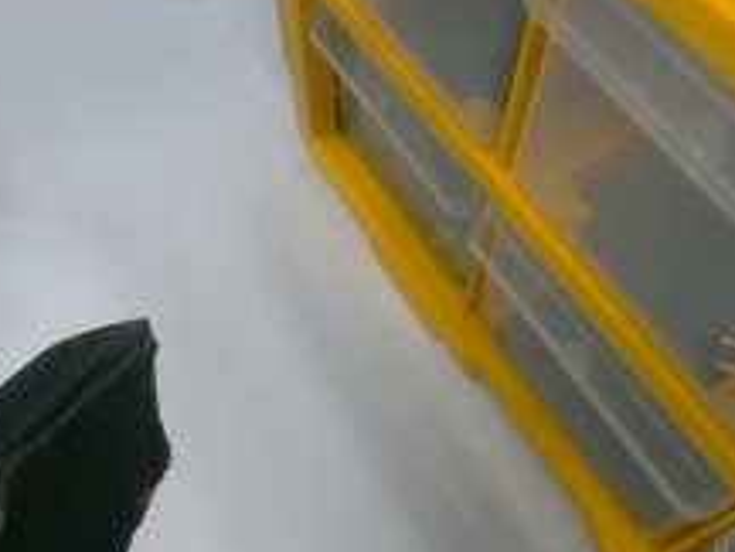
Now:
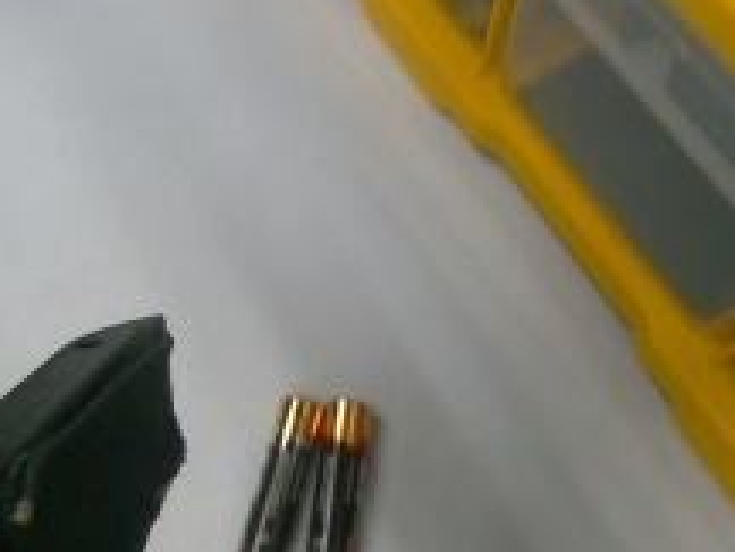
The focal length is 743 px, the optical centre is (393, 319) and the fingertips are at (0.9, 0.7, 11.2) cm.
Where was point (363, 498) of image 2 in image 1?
out of view
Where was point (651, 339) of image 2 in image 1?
[602, 542]
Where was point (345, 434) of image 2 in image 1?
out of view
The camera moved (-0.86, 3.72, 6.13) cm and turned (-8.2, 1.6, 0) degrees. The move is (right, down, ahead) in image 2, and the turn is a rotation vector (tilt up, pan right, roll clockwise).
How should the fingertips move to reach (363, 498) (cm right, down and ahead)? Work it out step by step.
In image 1: out of view, so can't triangulate
Depth by eye ≈ 22.9 cm
Right of the camera = (x − centre x) × depth / focal length = (363 − 393) × 22.9 / 743 = -0.9 cm
Down from the camera = (y − centre y) × depth / focal length = (498 − 319) × 22.9 / 743 = 5.5 cm
From the fingertips = (right, down, depth) − fingertips = (-0.9, 5.5, 22.9) − (0.9, 0.7, 11.2) = (-1.8, 4.8, 11.7) cm
If I closed now, would that point be between the fingertips? no
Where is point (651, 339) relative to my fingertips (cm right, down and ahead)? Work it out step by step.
In image 1: (602, 542)
Lens distortion: small
Corrected for the turn = (602, 542) rotated by (8.2, -1.6, 0) degrees = (574, 429)
Parallax in y = 429 − 339 = 90 px
Pixels from centre = 429 − 319 = 110 px
Depth = (focal length × move down − pixels from centre × move ahead) / parallax = (743 × 3.72 − 110 × 6.13) / 90 = (2763.96 − 674.3) / 90 = 2089.66 / 90 = 23.2 cm
Right of the camera = (x − centre x) × depth / focal length = (651 − 393) × 23.2 / 743 = 8.1 cm
Down from the camera = (y − centre y) × depth / focal length = (339 − 319) × 23.2 / 743 = 0.6 cm
From the fingertips = (right, down, depth) − fingertips = (8.1, 0.6, 23.2) − (0.9, 0.7, 11.2) = (7.2, -0.1, 12.0) cm
If I closed now, would that point be between the fingertips? no
